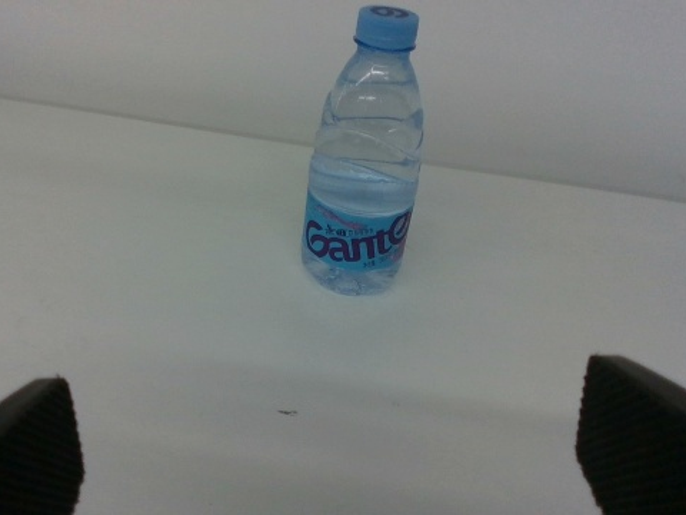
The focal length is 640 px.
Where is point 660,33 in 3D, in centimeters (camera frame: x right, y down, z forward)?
(26.3, -18.5, 55.9)

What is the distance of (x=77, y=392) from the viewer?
30.3cm

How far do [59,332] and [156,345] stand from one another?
5.2 centimetres

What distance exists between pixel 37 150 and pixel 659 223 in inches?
19.90

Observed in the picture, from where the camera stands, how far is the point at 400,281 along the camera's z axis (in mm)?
420

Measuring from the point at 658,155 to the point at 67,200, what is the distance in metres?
0.513

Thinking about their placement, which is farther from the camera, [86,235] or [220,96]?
[220,96]

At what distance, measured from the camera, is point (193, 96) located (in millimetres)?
607

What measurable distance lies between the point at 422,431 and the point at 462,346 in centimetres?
7.4

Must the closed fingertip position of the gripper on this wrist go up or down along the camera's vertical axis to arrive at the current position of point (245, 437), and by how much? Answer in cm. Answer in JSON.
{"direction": "down", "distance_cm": 5.0}

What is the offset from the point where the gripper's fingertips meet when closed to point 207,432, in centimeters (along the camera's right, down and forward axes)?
(-6.1, 4.8, 17.6)

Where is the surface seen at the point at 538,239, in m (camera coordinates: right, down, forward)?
(0.145, -0.013, 0.495)

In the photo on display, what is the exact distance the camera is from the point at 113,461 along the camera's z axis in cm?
27.5

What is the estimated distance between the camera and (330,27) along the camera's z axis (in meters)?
0.569

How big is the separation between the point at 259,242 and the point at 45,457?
332mm

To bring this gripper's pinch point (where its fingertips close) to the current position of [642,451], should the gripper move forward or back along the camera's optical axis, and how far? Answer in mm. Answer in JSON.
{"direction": "back", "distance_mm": 21}

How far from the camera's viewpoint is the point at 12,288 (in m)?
0.359

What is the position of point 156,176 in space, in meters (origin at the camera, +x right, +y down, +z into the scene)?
(-0.145, -0.063, 0.493)

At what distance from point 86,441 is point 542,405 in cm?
22.7

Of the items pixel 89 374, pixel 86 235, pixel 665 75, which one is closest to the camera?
pixel 89 374

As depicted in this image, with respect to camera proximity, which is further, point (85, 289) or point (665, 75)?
point (665, 75)

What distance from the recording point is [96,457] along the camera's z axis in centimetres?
27.4

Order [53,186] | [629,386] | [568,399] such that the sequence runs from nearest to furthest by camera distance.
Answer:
[629,386] < [568,399] < [53,186]

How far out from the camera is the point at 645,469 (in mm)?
97

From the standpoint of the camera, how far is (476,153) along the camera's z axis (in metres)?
0.624

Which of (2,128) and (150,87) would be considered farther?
(150,87)

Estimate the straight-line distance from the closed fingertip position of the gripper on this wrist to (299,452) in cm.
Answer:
18.5
